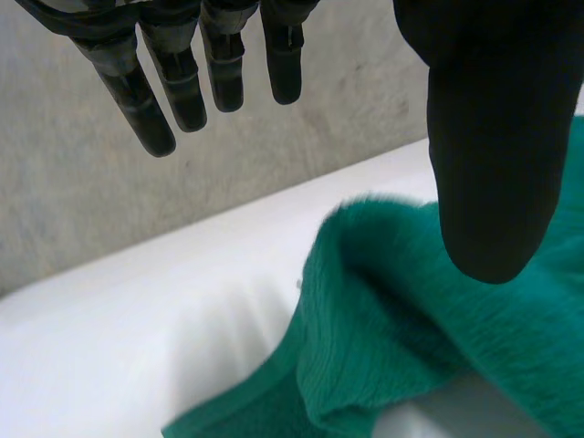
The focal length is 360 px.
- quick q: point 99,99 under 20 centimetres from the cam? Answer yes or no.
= no
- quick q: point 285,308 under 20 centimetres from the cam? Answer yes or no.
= no
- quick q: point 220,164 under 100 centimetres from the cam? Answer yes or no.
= yes
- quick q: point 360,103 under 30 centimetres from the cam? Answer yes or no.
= no
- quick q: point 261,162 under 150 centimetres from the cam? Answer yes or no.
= yes
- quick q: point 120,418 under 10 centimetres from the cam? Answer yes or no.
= no
